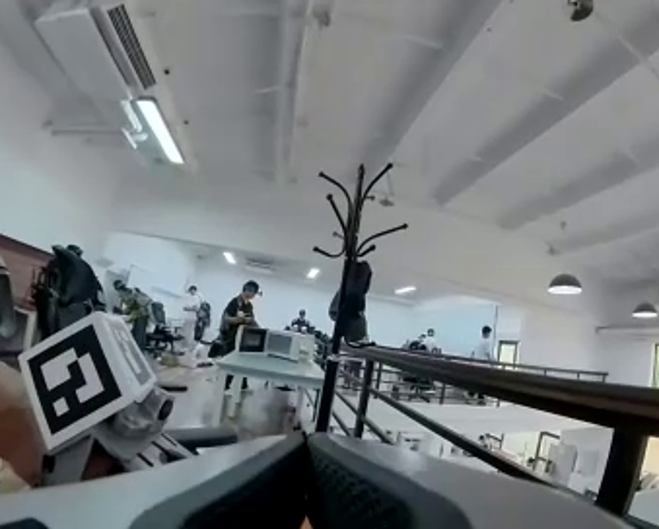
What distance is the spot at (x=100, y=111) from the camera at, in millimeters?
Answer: 3114 millimeters.
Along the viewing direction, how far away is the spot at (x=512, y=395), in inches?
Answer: 23.2 inches.
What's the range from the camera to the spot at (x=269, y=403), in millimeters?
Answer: 3949 millimeters.
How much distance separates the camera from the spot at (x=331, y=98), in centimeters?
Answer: 362.4 centimeters.
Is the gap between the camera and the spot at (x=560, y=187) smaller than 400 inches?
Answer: Yes.
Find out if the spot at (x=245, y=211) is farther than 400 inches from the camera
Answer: No.
